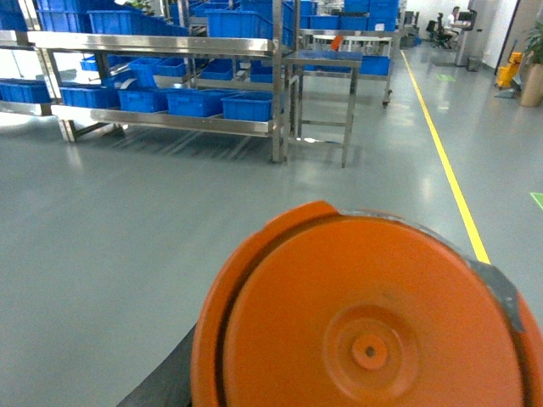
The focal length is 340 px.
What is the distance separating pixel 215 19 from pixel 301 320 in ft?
8.326

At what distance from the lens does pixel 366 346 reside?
0.076 m

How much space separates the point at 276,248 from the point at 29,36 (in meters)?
3.426

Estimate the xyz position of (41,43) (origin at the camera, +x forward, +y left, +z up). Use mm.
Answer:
(2612, 1810, 1293)

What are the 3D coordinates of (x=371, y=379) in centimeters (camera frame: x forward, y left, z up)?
(7.3, -2.0, -3.6)

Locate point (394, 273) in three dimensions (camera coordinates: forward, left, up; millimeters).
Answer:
(82, -28, -15)

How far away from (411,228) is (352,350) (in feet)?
0.108

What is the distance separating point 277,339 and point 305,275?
0.016 meters

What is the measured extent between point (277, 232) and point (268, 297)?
0.016 meters

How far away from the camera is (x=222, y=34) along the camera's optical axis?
2252 millimetres

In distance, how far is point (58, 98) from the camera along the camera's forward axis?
2.917 m

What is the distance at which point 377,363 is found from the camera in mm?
74

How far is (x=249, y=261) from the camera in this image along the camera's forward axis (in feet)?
0.274

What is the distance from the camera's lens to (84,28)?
2.521 metres

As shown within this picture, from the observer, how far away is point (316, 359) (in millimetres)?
77

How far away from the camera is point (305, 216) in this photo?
87 millimetres

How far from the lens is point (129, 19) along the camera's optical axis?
2360 mm
